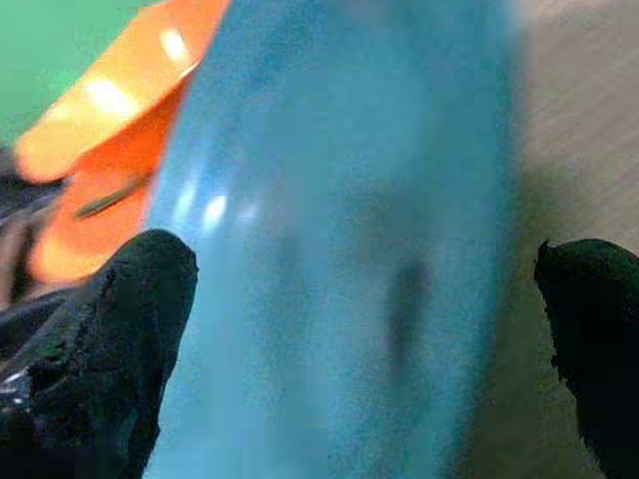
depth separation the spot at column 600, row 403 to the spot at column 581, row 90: 3.8 inches.
